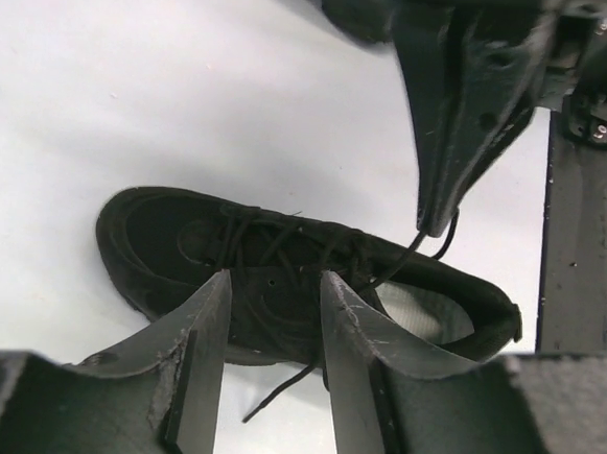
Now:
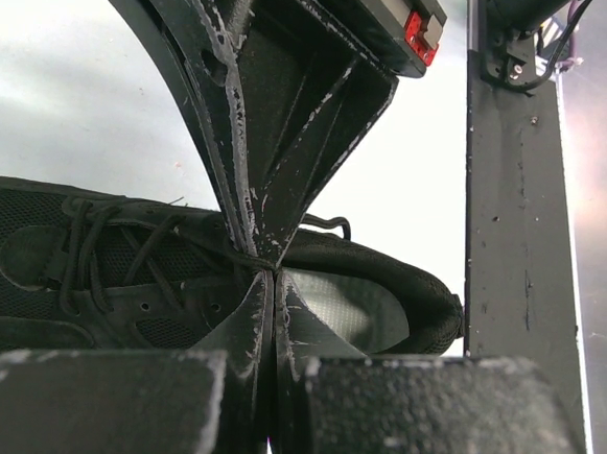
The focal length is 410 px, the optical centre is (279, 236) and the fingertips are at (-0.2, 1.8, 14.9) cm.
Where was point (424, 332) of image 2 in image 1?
[485, 329]
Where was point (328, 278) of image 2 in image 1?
[407, 288]
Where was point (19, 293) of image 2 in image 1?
[188, 265]
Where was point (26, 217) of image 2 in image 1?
[196, 215]
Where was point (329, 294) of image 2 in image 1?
[407, 302]
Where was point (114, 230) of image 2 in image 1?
[255, 227]
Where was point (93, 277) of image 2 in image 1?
[238, 258]
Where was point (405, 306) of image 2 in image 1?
[472, 316]
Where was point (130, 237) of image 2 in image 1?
[266, 233]
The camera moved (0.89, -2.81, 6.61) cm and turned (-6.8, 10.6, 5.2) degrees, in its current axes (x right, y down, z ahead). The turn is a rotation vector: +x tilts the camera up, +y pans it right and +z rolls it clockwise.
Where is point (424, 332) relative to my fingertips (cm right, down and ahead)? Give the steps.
Match in image 1: (485, 329)
Lens distortion: small
With the camera's turn undone = (485, 329) rotated by (6.8, -10.6, -5.2) degrees = (399, 260)
Disparity in y = 260 − 332 = -72 px
Pixels from centre = 260 − 236 = 24 px
Depth = (focal length × move down − pixels from centre × move ahead) ÷ disparity = (410 × (-2.81) − 24 × 6.61) ÷ (-72) = (-1152.1 − 158.64) ÷ (-72) = -1310.74 ÷ (-72) = 18.2 cm
Right of the camera = (x − centre x) × depth ÷ focal length = (424 − 279) × 18.2 ÷ 410 = 6.4 cm
Down from the camera = (y − centre y) × depth ÷ focal length = (332 − 236) × 18.2 ÷ 410 = 4.3 cm
Offset = (right, down, depth) − fingertips = (6.4, 4.3, 18.2) − (-0.2, 1.8, 14.9) = (6.6, 2.5, 3.3) cm
Would closing now pinch that exact spot? no
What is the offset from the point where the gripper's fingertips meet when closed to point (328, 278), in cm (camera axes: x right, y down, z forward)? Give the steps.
Match in image 1: (407, 288)
Lens distortion: small
With the camera's turn undone = (407, 288) rotated by (6.8, -10.6, -5.2) degrees = (329, 230)
Disparity in y = 230 − 278 = -48 px
Pixels from centre = 230 − 236 = -6 px
Depth = (focal length × move down − pixels from centre × move ahead) ÷ disparity = (410 × (-2.81) − (-6) × 6.61) ÷ (-48) = (-1152.1 − (-39.66)) ÷ (-48) = -1112.44 ÷ (-48) = 23.2 cm
Right of the camera = (x − centre x) × depth ÷ focal length = (328 − 279) × 23.2 ÷ 410 = 2.8 cm
Down from the camera = (y − centre y) × depth ÷ focal length = (278 − 236) × 23.2 ÷ 410 = 2.4 cm
Offset = (right, down, depth) − fingertips = (2.8, 2.4, 23.2) − (-0.2, 1.8, 14.9) = (3.0, 0.6, 8.3) cm
Would closing now pinch that exact spot? no
